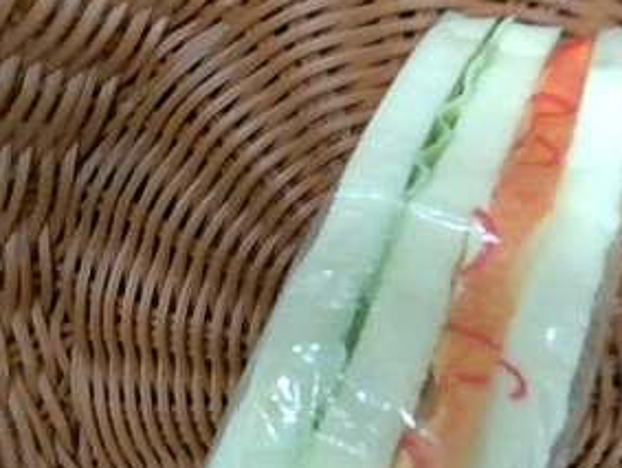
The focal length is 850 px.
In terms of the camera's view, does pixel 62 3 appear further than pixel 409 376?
Yes

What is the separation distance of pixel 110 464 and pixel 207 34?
11.8 centimetres

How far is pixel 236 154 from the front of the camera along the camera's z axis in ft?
0.721

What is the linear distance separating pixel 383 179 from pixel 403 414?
44 mm

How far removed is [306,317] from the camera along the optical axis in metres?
0.140

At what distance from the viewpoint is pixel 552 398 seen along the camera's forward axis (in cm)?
12.9

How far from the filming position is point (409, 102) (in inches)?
6.35

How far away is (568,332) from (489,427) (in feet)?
0.069

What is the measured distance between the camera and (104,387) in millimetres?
236

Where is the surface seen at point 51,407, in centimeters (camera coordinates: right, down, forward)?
(-6.9, 4.7, 23.7)

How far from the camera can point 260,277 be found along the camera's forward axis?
22.2 centimetres

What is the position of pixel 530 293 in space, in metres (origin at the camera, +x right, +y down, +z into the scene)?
(0.036, 0.010, 0.136)

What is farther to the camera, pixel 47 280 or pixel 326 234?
pixel 47 280

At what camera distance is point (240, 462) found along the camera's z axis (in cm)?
13.0

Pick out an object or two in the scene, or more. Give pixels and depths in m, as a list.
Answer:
- sandwich (436,381): 0.129 m
- reddish-brown woven basket (42,183): 0.226 m

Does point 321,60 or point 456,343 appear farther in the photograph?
point 321,60

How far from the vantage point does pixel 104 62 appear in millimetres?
216

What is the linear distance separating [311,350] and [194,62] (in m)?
0.106
